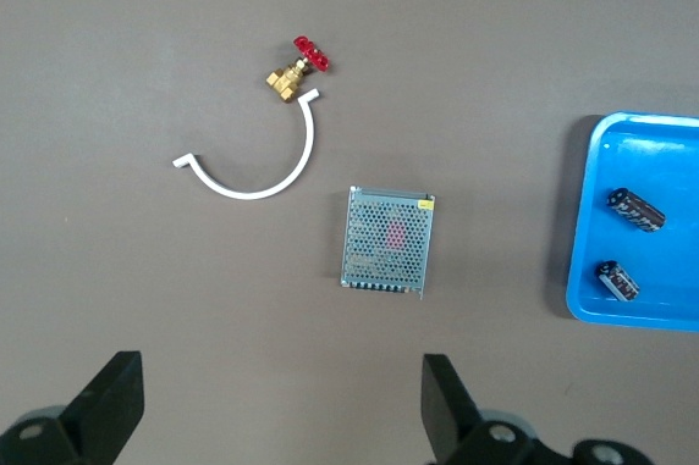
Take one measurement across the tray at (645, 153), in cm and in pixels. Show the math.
Physical size ≈ 26.0 cm
Edge pixels: (631, 325), (648, 114)
Apparent size = √((648 − 631)² + (325 − 114)²) = 212 px
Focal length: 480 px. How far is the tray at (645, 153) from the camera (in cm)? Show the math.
Distance from the camera = focal length × physical size ÷ apparent size = 480 × 26.0 ÷ 212 = 58.9 cm
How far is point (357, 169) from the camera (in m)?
0.603
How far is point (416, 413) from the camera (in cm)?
64.1
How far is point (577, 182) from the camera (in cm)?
60.1
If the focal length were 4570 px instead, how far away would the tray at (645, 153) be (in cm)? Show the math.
Distance from the camera = focal length × physical size ÷ apparent size = 4570 × 26.0 ÷ 212 = 560.5 cm
